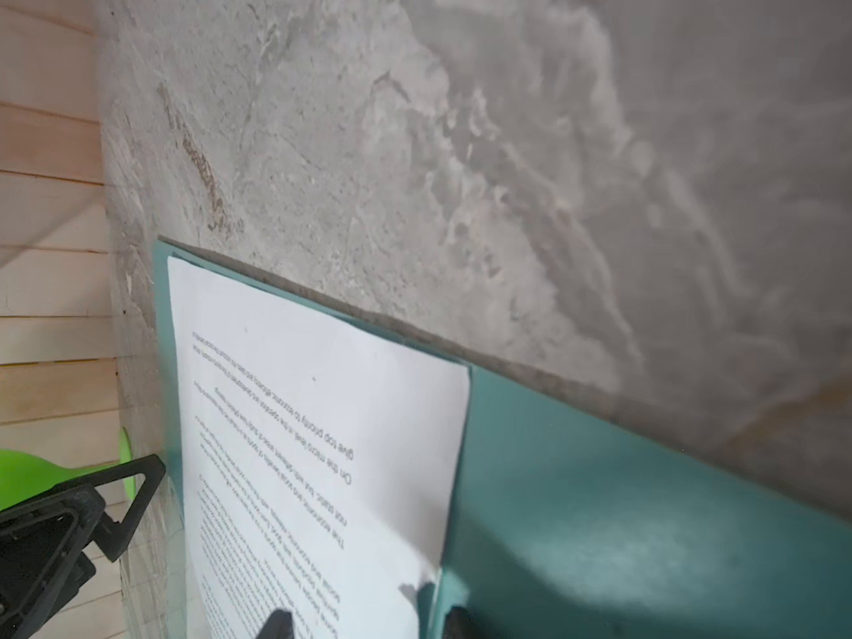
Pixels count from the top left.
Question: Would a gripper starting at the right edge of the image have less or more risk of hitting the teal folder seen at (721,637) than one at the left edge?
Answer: More.

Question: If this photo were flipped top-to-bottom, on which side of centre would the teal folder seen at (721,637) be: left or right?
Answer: Right.

